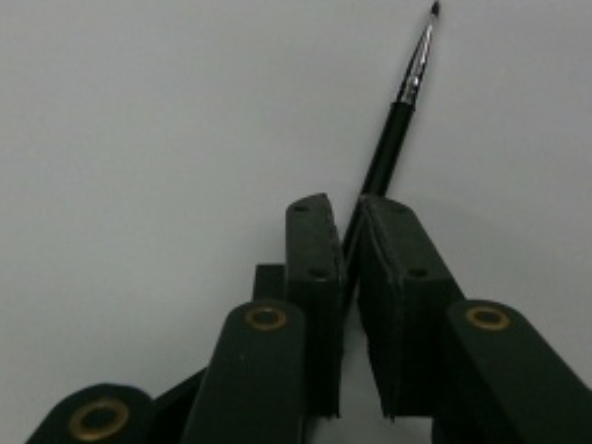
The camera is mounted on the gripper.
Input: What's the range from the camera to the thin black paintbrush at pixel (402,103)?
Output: About 12.7cm
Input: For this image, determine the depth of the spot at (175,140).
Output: About 12.4cm
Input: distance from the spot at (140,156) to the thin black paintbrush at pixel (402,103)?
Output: About 6.7cm
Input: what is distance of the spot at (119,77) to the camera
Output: About 13.1cm
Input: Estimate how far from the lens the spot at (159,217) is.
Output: About 11.8cm
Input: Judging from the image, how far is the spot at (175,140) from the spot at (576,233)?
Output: About 9.8cm
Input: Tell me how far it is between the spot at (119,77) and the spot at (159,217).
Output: About 4.1cm
